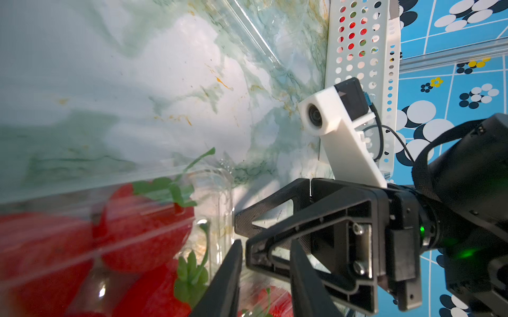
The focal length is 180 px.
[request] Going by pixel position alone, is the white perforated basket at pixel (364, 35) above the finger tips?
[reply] yes
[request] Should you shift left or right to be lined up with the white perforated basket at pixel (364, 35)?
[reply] right
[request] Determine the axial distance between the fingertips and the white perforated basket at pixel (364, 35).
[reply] 0.227 meters
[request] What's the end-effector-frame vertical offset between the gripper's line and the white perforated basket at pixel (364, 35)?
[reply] up: 0.108 meters
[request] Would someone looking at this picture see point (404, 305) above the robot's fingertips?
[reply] no
